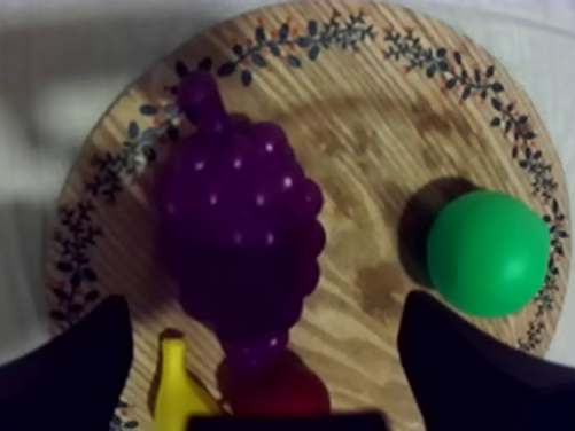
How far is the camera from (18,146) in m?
0.185

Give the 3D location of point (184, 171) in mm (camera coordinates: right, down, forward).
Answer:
(-38, -16, 162)

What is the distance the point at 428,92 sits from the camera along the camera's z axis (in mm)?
225

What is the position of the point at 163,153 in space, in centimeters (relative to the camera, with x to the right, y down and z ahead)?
(-5.6, -2.9, 19.6)

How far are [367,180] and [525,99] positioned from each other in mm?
117

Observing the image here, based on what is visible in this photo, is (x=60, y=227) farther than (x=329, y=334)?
No

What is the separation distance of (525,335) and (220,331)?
21.6 cm

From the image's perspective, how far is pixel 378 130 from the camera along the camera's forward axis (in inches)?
8.94

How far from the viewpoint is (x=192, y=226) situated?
0.163 metres

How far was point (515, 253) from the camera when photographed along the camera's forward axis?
0.631 ft

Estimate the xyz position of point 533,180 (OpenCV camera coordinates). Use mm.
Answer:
(156, -22, 250)

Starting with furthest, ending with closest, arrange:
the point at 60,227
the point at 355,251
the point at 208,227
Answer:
the point at 355,251, the point at 60,227, the point at 208,227

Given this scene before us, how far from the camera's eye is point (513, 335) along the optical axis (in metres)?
0.270

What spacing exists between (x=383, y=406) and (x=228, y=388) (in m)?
0.107

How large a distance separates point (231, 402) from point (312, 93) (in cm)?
15.9

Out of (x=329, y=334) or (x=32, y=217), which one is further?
(x=329, y=334)

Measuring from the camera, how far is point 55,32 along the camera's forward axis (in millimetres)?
181

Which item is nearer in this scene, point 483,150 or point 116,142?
point 116,142

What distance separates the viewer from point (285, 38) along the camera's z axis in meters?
0.200

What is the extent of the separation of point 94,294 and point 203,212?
0.265ft

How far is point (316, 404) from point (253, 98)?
5.83 inches

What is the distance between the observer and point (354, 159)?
0.744ft

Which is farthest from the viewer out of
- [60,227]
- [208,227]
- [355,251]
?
[355,251]
